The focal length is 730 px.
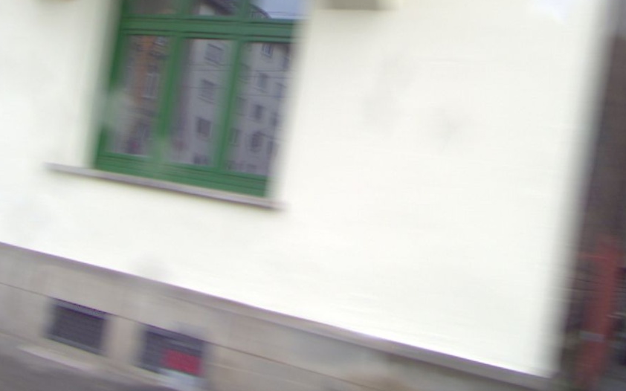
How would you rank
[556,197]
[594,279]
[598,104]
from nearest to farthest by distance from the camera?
[556,197] → [598,104] → [594,279]

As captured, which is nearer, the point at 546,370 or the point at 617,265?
the point at 546,370

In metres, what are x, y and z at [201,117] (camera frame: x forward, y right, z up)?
(6.66, -1.02, 0.68)

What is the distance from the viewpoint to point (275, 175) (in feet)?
20.4

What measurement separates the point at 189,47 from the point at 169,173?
112cm

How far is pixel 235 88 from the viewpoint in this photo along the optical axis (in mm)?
5952

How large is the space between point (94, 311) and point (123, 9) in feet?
8.42

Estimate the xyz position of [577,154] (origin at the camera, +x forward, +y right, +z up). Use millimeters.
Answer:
(4536, 1630, 242)

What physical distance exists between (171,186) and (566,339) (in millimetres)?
3292

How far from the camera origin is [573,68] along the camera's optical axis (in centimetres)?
455

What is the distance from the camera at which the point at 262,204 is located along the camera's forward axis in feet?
17.5

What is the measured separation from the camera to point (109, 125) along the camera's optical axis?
6532mm

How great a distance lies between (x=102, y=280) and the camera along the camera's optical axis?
5.84m

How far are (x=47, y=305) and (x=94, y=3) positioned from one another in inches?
99.7

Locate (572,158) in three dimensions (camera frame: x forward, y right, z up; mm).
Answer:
(4495, 1581, 215)

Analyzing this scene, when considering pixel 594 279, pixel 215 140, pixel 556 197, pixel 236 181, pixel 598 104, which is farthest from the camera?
pixel 594 279

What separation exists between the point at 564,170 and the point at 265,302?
88.1 inches

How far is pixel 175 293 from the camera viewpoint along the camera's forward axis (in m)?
5.61

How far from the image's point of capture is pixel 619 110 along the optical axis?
23.2ft

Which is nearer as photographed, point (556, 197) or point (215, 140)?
point (556, 197)

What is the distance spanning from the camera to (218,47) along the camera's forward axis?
6.54 metres

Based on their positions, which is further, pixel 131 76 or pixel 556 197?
pixel 131 76

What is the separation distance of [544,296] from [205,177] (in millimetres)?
2839
